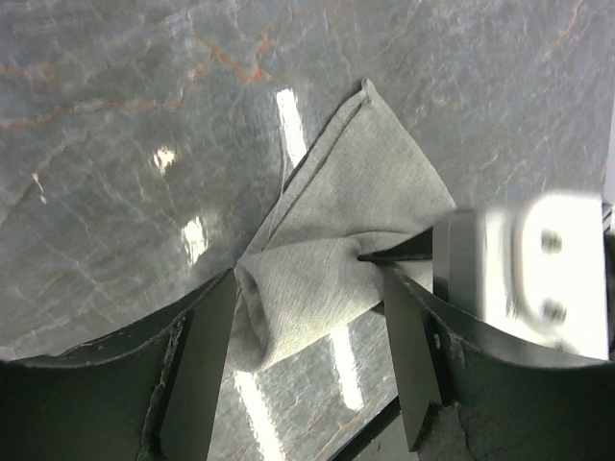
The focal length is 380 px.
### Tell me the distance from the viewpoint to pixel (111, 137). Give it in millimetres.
Pixel (111, 137) sits about 169 millimetres away.

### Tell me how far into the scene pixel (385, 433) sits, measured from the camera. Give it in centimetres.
Somewhere near 35.4 centimetres.

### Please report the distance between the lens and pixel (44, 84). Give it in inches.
It's about 5.9 inches away.

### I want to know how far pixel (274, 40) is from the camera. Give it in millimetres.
The camera is 208 millimetres from pixel (274, 40).

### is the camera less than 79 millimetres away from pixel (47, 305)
No

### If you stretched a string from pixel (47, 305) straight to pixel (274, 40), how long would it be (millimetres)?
~175 millimetres

